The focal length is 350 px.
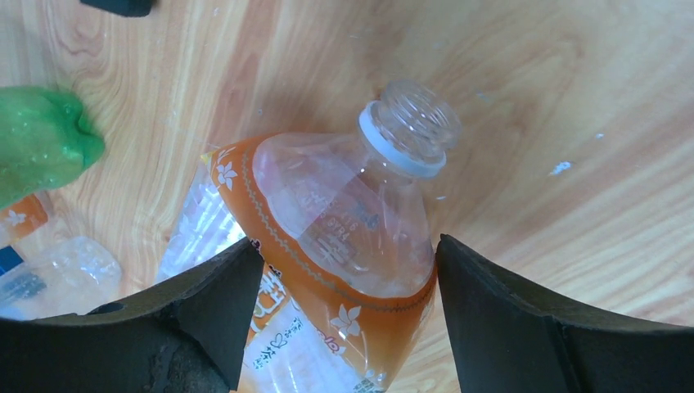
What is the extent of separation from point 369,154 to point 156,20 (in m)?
0.129

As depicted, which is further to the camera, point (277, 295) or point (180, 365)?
point (277, 295)

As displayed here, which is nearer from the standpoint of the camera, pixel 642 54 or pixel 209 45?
pixel 642 54

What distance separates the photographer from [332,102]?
150mm

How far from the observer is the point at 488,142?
133 millimetres

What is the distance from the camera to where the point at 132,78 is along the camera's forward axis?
0.188 metres

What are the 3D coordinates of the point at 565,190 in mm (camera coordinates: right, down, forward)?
(79, -4, 131)

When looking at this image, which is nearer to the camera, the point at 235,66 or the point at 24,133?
the point at 235,66

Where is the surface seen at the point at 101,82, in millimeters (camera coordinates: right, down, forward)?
(-143, -67, 199)

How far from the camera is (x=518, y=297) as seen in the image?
8.6cm

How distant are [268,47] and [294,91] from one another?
20 millimetres

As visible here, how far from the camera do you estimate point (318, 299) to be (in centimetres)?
11.4

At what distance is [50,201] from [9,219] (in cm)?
3.1

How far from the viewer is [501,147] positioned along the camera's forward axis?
13.2cm

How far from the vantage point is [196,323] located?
8.4cm

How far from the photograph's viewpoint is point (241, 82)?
16.2 centimetres

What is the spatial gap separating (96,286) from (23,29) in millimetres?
214
